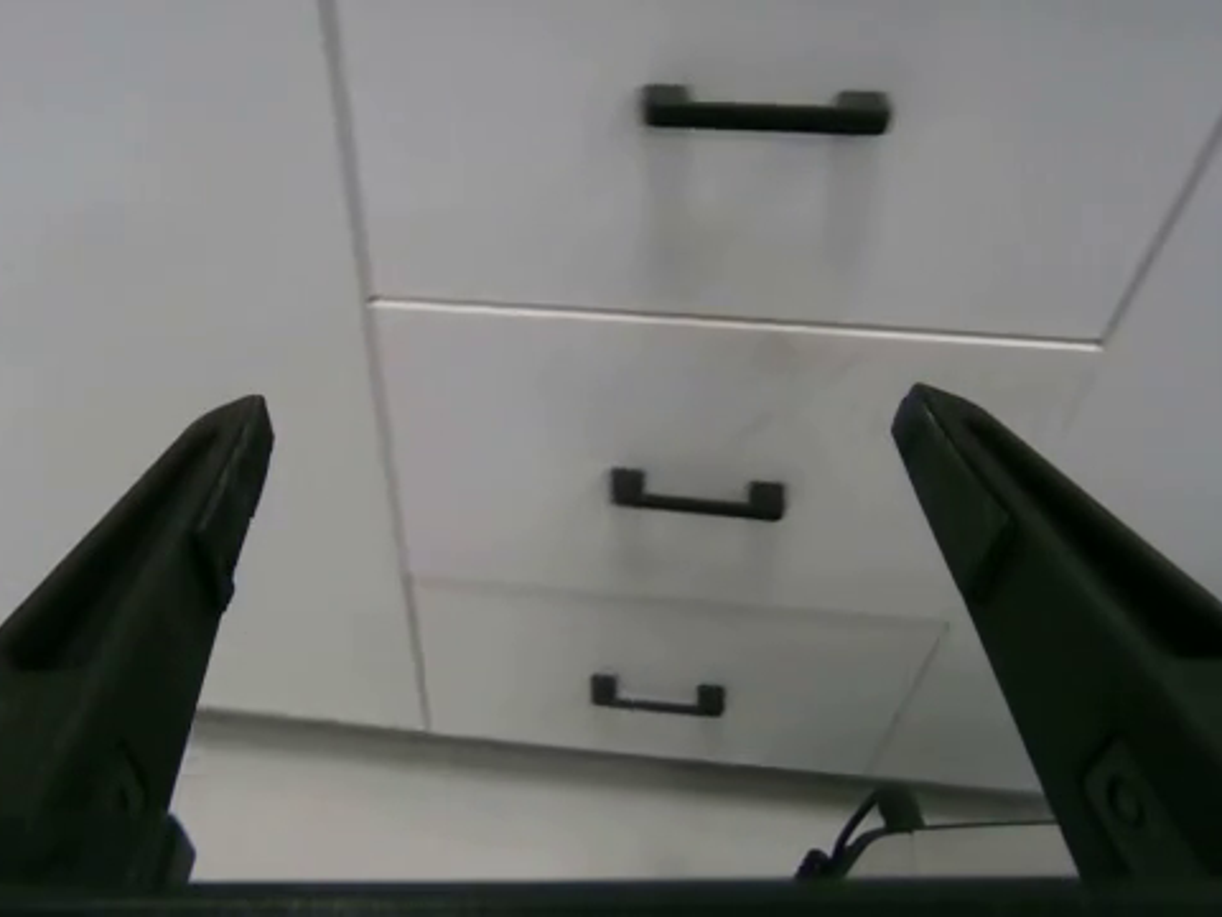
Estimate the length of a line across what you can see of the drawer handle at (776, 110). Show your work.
Actual size ~ 10.3 cm
Endpoints: (639, 105), (889, 115)
Apparent size = sqrt((889 - 639)**2 + (115 - 105)**2) = 250 px
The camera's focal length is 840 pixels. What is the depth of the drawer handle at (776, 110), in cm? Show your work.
Distance from the camera = focal length * actual size / apparent size = 840 * 10.3 / 250 = 34.6 cm
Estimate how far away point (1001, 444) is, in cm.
10.9
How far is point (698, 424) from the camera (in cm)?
47.0
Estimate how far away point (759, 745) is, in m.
0.681
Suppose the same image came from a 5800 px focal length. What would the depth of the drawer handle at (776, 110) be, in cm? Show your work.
Distance from the camera = focal length * actual size / apparent size = 5800 * 10.3 / 250 = 239.0 cm
